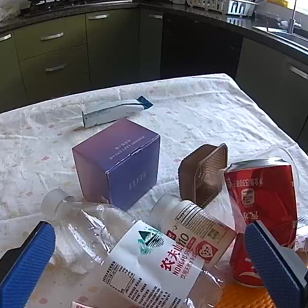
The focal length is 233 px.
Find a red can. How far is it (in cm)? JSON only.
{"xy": [262, 199], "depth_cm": 16.6}
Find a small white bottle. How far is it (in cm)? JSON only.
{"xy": [194, 233], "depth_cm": 19.9}
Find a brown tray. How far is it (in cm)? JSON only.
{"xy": [203, 172], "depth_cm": 23.9}
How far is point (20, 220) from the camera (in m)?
0.244
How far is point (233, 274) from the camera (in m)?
0.181
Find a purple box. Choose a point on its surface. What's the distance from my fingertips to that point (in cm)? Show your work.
Where the fingertips would meet: at (145, 221), depth ≈ 13.1 cm
Purple box: at (118, 160), depth ≈ 21.0 cm
Forward = object depth − fingertip depth = 21.0 − 13.1 = 7.9 cm
Right of the fingertips ≈ -2.5 cm
Down from the fingertips ≈ -3.5 cm
Distance = √(forward² + right² + down²) = √(7.9² + (-2.5)² + (-3.5)²) = 9.0 cm
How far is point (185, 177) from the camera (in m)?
0.242
